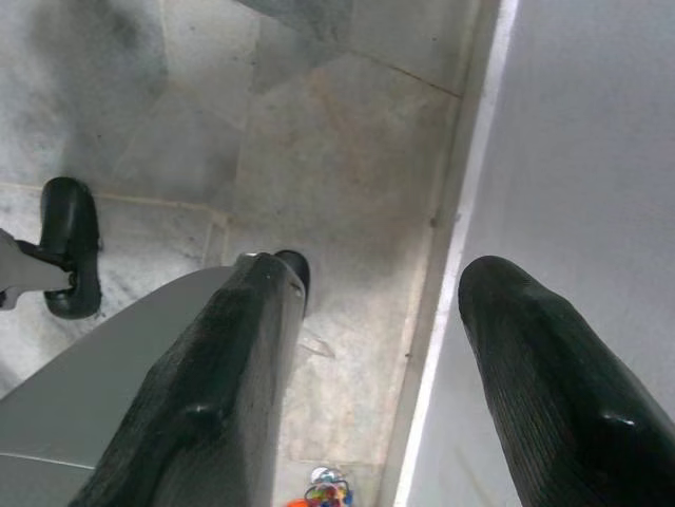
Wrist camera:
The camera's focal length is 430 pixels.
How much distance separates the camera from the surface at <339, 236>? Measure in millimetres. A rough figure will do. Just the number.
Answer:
617
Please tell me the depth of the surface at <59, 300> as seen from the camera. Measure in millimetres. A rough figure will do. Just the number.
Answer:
582
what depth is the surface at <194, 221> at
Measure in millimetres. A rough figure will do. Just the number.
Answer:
610
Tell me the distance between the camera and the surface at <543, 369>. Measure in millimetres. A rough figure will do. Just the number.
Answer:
64
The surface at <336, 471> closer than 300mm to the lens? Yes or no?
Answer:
no
